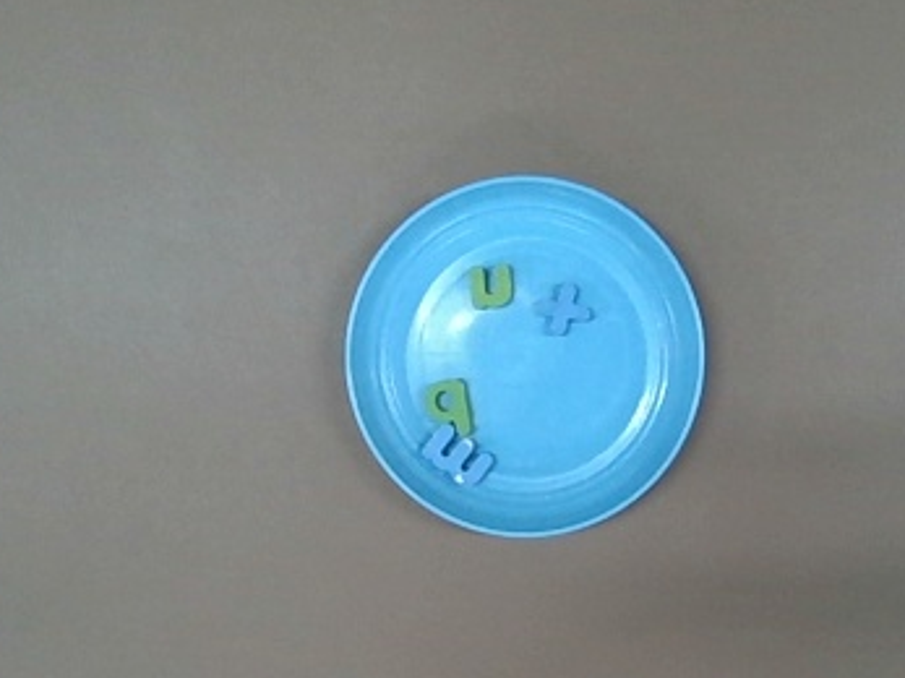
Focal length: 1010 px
What would you say the width of the blue plate seen at (611, 457) is?
=> It measures about 20.0 centimeters.
What's the distance to the blue plate seen at (611, 457) from the camera position?
=> Close to 58.4 centimeters.
